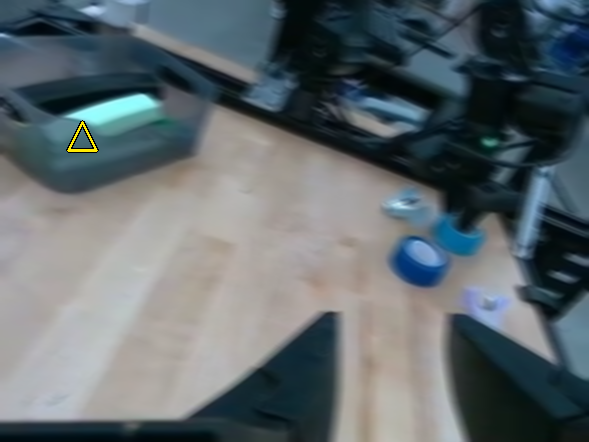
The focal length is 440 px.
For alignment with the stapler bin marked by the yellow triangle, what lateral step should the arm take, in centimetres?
left 24

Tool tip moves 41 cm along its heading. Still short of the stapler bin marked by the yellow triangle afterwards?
nope

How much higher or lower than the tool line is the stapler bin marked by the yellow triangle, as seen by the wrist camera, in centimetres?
up 2

